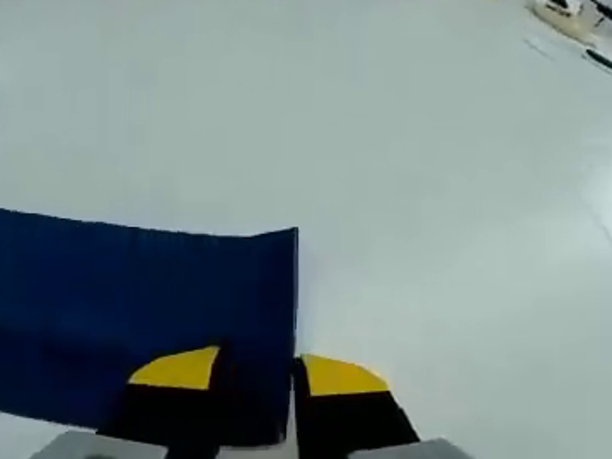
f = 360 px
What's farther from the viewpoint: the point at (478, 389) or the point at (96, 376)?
Farther: the point at (478, 389)
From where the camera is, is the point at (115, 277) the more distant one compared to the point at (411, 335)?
no
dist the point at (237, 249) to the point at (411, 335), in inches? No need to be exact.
I'd say 3 inches.
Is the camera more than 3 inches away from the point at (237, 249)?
yes
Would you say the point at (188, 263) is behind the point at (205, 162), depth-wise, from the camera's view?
no
